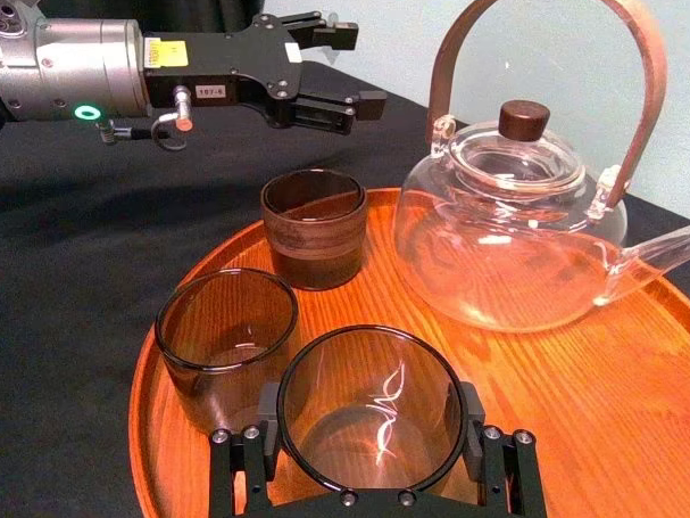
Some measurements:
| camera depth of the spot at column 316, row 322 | 291 mm |
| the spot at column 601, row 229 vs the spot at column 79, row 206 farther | the spot at column 79, row 206 |
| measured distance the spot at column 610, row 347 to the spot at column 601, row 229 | 77 mm |
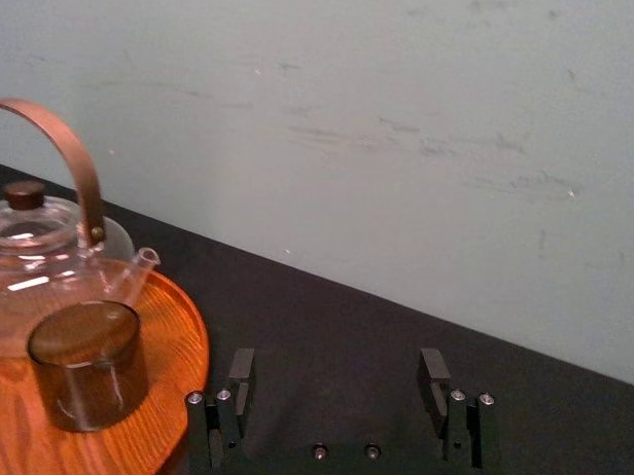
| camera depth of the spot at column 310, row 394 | 323 mm |
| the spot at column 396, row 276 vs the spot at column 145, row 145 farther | the spot at column 145, row 145 |
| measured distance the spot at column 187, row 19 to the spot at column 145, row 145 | 175 mm |
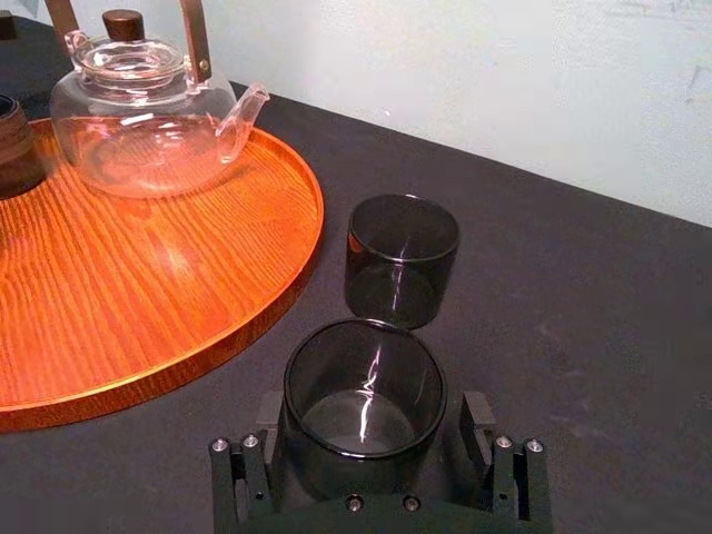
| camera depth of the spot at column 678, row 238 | 370 mm |
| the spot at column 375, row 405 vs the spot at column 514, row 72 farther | the spot at column 514, row 72 |
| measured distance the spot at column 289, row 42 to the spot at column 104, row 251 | 332 mm |
